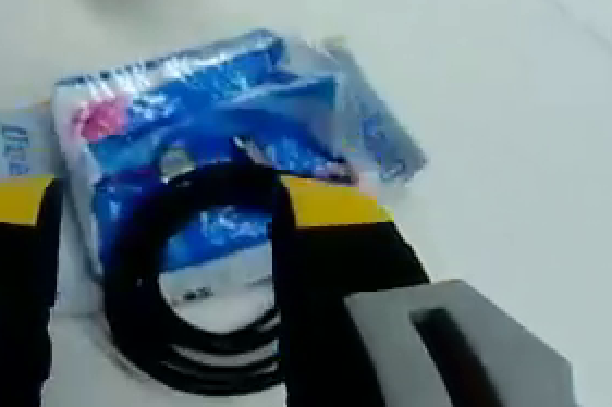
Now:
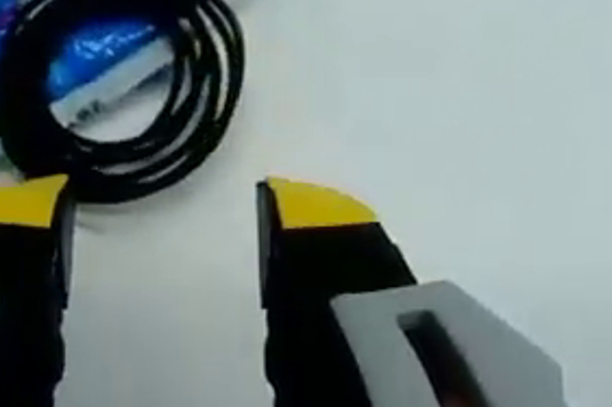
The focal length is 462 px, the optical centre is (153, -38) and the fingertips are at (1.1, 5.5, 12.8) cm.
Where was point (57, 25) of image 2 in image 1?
[189, 200]
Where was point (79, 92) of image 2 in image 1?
[191, 271]
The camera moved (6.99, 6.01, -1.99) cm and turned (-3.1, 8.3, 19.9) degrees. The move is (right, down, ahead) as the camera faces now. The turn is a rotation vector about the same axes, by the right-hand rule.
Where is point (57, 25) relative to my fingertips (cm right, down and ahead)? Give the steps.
In image 1: (189, 200)
Lens distortion: too large to triangulate
Estimated depth: about 21.3 cm
Right of the camera = (x - centre x) * depth / focal length = (57 - 153) * 21.3 / 462 = -4.4 cm
Down from the camera = (y - centre y) * depth / focal length = (25 - (-38)) * 21.3 / 462 = 2.9 cm
Offset = (right, down, depth) - fingertips = (-4.4, 2.9, 21.3) - (1.1, 5.5, 12.8) = (-5.5, -2.6, 8.5) cm
Between the fingers? no
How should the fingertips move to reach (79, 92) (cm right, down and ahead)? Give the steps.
In image 1: (191, 271)
Lens distortion: too large to triangulate
Estimated depth: about 20.5 cm
Right of the camera: about -3.4 cm
Down from the camera: about 6.0 cm
Offset = (right, down, depth) - fingertips = (-3.4, 6.0, 20.5) - (1.1, 5.5, 12.8) = (-4.5, 0.5, 7.7) cm
Between the fingers? no
